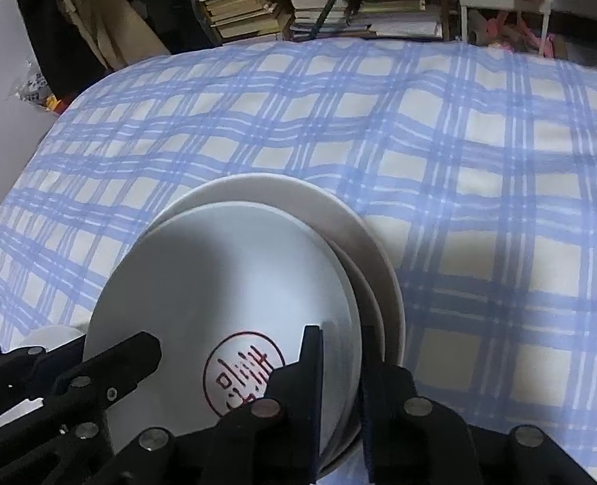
[request] how far apart point (305,221) and point (349,182)
Report lengths in centimetres. No need to be exact.
[reply] It's about 8 centimeters.
[request] If I'm looking through this camera, how far away is point (213,136)? Report lengths in centimetres. No need to be exact.
[reply] Roughly 29 centimeters from the viewpoint.
[request] Next, the distance between point (397,243) and point (121,80). Report lengths in centimetres. No need to be exact.
[reply] roughly 46 centimeters
[request] Is it the case that point (397,243) lies farther from the camera than point (87,245)? Yes or no?
[reply] no
[request] Kindly provide the distance between point (87,245) and point (426,66). Report lengths in centimetres. No need to be exact.
[reply] About 32 centimeters apart.
